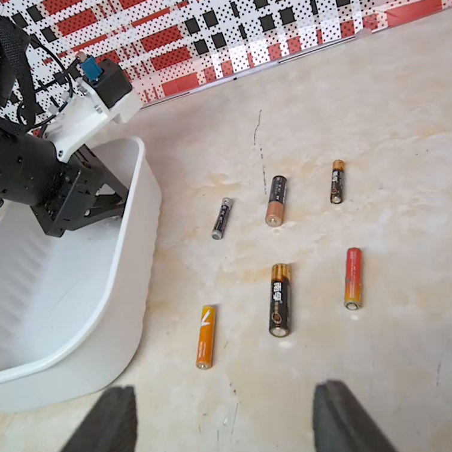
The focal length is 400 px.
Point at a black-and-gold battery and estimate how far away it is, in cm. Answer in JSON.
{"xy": [281, 270], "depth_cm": 30.0}
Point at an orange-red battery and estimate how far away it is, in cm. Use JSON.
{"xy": [353, 273], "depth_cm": 27.8}
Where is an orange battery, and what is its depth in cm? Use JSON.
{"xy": [209, 310], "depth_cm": 30.2}
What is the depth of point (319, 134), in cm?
41.7
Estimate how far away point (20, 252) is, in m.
0.41
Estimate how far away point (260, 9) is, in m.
0.60
